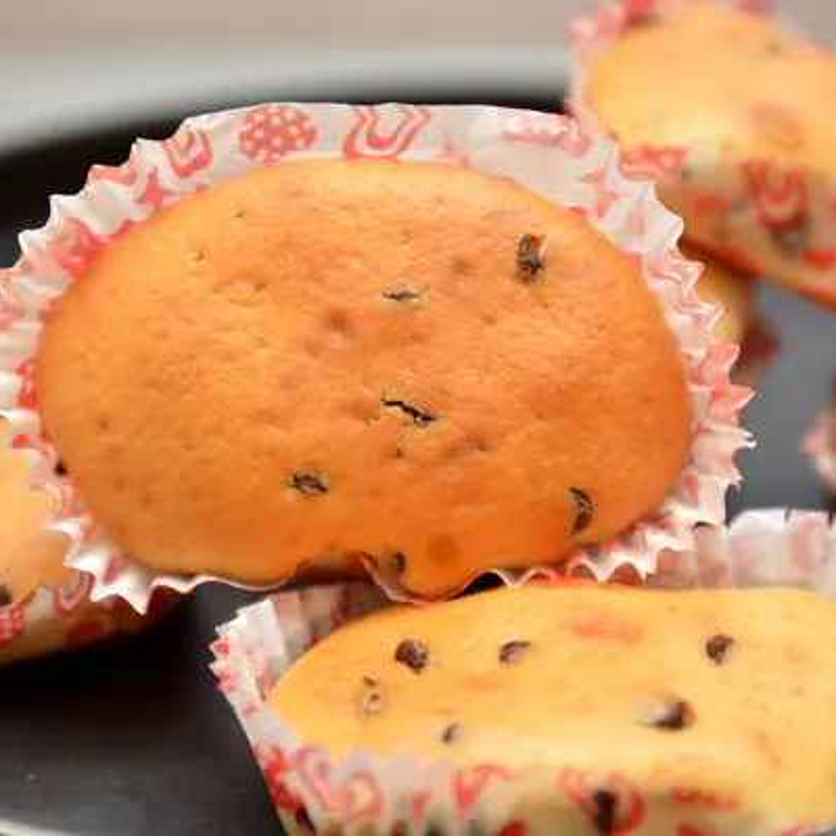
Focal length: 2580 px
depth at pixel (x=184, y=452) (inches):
11.4
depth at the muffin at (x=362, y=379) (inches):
11.4
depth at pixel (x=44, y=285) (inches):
11.8
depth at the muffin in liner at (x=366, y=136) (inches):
11.7
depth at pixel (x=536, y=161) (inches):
11.8
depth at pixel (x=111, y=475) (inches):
11.6
